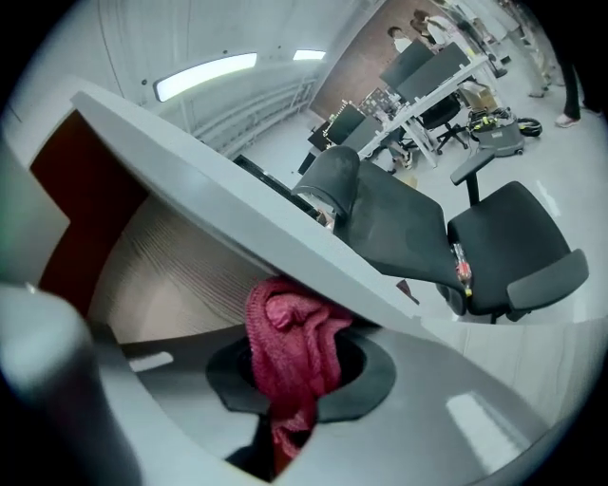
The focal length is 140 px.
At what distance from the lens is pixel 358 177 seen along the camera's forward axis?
491mm

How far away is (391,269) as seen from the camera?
12.94 inches

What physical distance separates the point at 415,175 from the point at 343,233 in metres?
2.53

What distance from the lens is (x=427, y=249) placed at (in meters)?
0.38

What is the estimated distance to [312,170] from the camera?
39.5 cm

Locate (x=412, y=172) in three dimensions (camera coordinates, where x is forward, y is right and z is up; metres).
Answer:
(1.940, 1.835, 1.183)

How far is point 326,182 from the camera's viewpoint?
1.135 ft

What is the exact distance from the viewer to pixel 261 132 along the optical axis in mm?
3168

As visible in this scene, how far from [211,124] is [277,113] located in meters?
2.33

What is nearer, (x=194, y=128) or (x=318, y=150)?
(x=194, y=128)

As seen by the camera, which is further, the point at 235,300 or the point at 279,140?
the point at 279,140

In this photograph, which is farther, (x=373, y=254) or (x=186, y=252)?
(x=373, y=254)

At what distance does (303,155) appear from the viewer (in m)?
3.52

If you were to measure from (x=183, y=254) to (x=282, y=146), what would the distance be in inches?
161.40

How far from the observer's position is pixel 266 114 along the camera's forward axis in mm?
2821

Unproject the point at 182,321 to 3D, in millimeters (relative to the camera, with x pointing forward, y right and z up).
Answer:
(119, -134, -88)

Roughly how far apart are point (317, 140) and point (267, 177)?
5.773ft

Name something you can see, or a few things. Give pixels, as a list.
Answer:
- black office chair [494,248]
- cloth [286,327]
